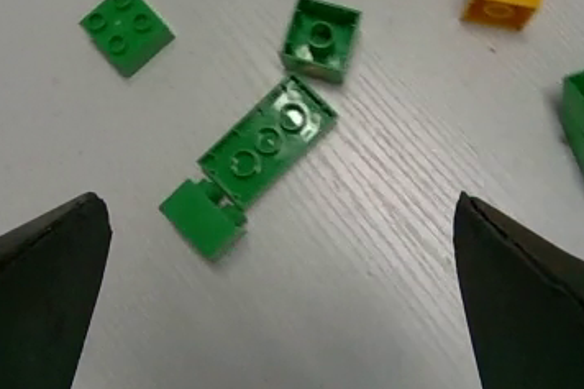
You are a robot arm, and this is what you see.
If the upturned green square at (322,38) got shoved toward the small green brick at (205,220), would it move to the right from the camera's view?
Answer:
No.
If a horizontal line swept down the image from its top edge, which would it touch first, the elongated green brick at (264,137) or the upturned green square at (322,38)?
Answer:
The upturned green square.
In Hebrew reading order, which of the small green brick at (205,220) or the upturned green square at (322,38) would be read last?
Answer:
The small green brick.
